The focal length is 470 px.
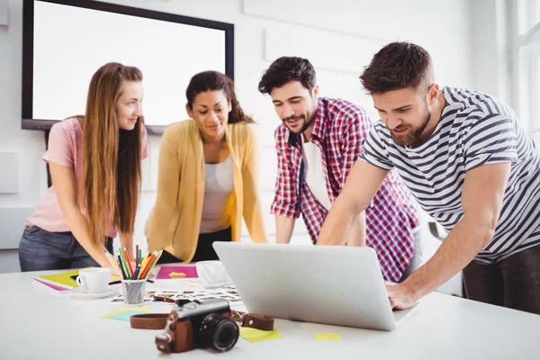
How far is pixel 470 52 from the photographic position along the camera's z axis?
3.85 meters

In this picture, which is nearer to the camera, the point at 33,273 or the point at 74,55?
the point at 33,273

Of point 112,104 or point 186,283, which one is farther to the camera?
point 112,104

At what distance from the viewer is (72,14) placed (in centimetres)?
242

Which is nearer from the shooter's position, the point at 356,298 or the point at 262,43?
the point at 356,298

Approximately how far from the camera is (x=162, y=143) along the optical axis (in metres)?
2.02

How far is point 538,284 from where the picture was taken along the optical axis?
1369mm

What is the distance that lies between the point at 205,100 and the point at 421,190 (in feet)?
3.35

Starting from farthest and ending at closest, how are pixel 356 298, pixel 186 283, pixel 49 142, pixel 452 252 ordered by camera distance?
pixel 49 142
pixel 186 283
pixel 452 252
pixel 356 298

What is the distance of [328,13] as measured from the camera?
10.6 ft

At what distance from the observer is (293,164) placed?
200 centimetres

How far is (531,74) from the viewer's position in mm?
3578

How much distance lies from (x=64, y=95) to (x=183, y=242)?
1042mm

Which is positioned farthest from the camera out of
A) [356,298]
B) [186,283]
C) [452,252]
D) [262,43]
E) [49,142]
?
[262,43]

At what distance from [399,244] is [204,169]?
88 cm

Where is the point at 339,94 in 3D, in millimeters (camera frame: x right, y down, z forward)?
(479, -584, 3250)

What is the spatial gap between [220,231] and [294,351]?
1382mm

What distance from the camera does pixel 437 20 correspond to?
3.73 metres

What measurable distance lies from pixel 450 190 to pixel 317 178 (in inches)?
28.0

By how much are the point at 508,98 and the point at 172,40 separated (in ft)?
8.47

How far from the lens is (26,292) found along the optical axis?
1.27 m

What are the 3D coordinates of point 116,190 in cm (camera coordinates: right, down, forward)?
(-57, 4, 176)

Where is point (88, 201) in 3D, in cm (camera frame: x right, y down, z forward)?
(-64, 7, 167)
